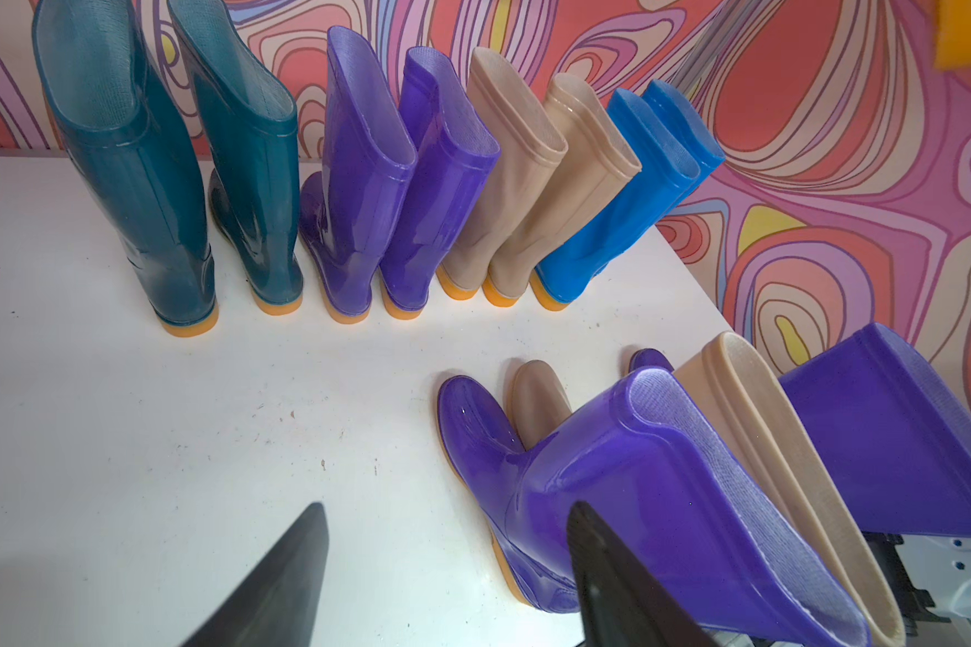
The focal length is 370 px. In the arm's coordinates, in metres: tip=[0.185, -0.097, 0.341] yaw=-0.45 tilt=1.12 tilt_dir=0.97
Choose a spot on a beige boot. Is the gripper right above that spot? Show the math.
Beige boot: at (502, 97)
Where the gripper would land: (343, 582)
Offset right in the picture ≈ 0.076 m
Offset up in the picture ≈ 0.365 m
Picture right, in the arm's axes = (cos(yaw), sin(yaw)) = (cos(-0.45), sin(-0.45)) = (0.900, -0.435)
Picture up, in the arm's axes = (-sin(yaw), cos(yaw)) = (0.435, 0.900)
Move = offset right × picture right + offset up × picture up = 0.076 × (0.900, -0.435) + 0.365 × (0.435, 0.900) = (0.227, 0.295) m
Target = tip + move = (0.185, -0.097) + (0.227, 0.295) = (0.412, 0.198) m
Length of the move = √(0.227² + 0.295²) = 0.372 m
Lined up (within 0.02 m)? 0.372 ≥ 0.02, so no
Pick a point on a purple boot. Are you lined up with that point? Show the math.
Purple boot: at (351, 197)
Where the gripper would land: (343, 582)
Offset right in the picture ≈ -0.049 m (measured in the arm's xy plane; from this camera angle, the point appears right of the landing spot)
Offset up in the picture ≈ 0.247 m
Picture right, in the arm's axes = (cos(yaw), sin(yaw)) = (cos(-0.45), sin(-0.45)) = (0.900, -0.435)
Picture up, in the arm's axes = (-sin(yaw), cos(yaw)) = (0.435, 0.900)
Move = offset right × picture right + offset up × picture up = -0.049 × (0.900, -0.435) + 0.247 × (0.435, 0.900) = (0.063, 0.244) m
Target = tip + move = (0.185, -0.097) + (0.063, 0.244) = (0.248, 0.147) m
Length of the move = √(0.063² + 0.244²) = 0.252 m
Lined up (within 0.02 m)? 0.252 ≥ 0.02, so no
